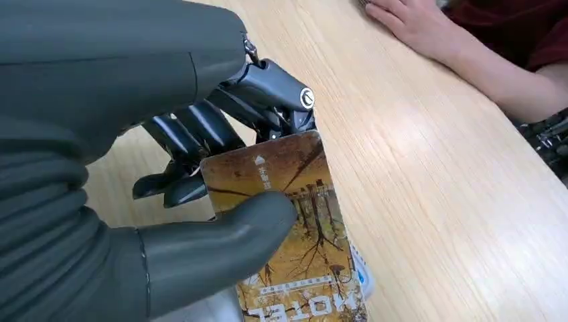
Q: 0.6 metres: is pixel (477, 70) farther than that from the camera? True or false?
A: False
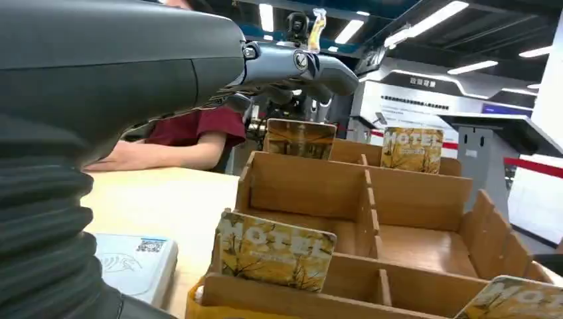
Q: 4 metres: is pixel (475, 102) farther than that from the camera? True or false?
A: True
